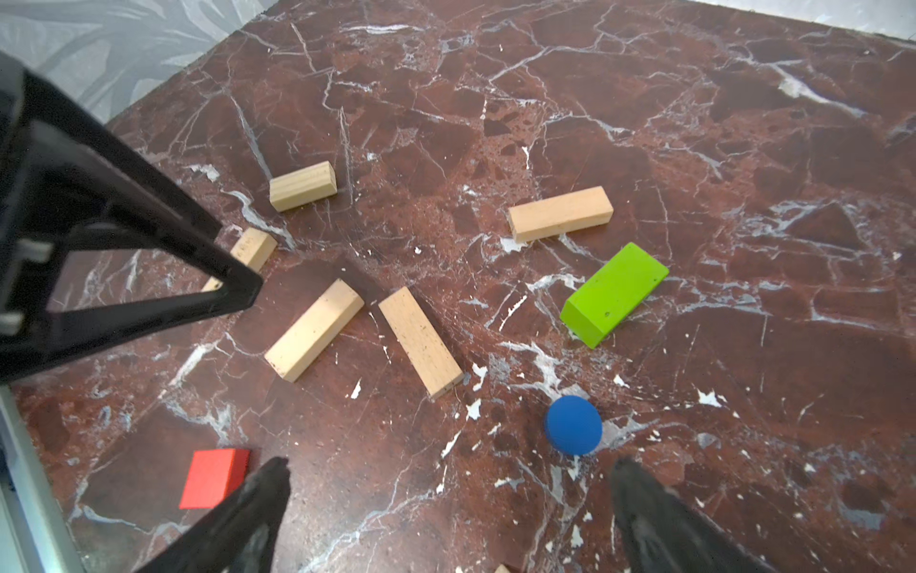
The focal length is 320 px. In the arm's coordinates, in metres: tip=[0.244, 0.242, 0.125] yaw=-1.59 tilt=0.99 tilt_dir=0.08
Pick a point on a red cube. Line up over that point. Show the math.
Red cube: at (217, 466)
Where the gripper would land: (473, 477)
Error right in the picture ≈ -0.160 m
Error up in the picture ≈ 0.007 m
Picture right, in the arm's axes = (cos(yaw), sin(yaw)) = (cos(-1.59), sin(-1.59)) = (-0.019, -1.000)
Picture up, in the arm's axes = (-sin(yaw), cos(yaw)) = (1.000, -0.019)
Move = error right × picture right + error up × picture up = -0.160 × (-0.019, -1.000) + 0.007 × (1.000, -0.019) = (0.010, 0.160) m
Target = tip + move = (0.244, 0.242) + (0.010, 0.160) = (0.254, 0.402) m
Length of the move = √(0.010² + 0.160²) = 0.160 m
Already lined up (within 0.02 m)? 0.160 ≥ 0.02, so no
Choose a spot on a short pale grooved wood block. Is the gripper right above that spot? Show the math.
Short pale grooved wood block: at (300, 344)
Where the gripper would land: (473, 477)
Error right in the picture ≈ -0.120 m
Error up in the picture ≈ 0.080 m
Picture right, in the arm's axes = (cos(yaw), sin(yaw)) = (cos(-1.59), sin(-1.59)) = (-0.019, -1.000)
Picture up, in the arm's axes = (-sin(yaw), cos(yaw)) = (1.000, -0.019)
Move = error right × picture right + error up × picture up = -0.120 × (-0.019, -1.000) + 0.080 × (1.000, -0.019) = (0.082, 0.118) m
Target = tip + move = (0.244, 0.242) + (0.082, 0.118) = (0.326, 0.360) m
Length of the move = √(0.082² + 0.118²) = 0.144 m
Lined up (within 0.02 m)? 0.144 ≥ 0.02, so no
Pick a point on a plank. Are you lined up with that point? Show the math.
Plank: at (580, 209)
Where the gripper would land: (473, 477)
Error right in the picture ≈ 0.094 m
Error up in the picture ≈ 0.169 m
Picture right, in the arm's axes = (cos(yaw), sin(yaw)) = (cos(-1.59), sin(-1.59)) = (-0.019, -1.000)
Picture up, in the arm's axes = (-sin(yaw), cos(yaw)) = (1.000, -0.019)
Move = error right × picture right + error up × picture up = 0.094 × (-0.019, -1.000) + 0.169 × (1.000, -0.019) = (0.167, -0.097) m
Target = tip + move = (0.244, 0.242) + (0.167, -0.097) = (0.411, 0.145) m
Length of the move = √(0.167² + (-0.097)²) = 0.193 m
Lined up (within 0.02 m)? 0.193 ≥ 0.02, so no
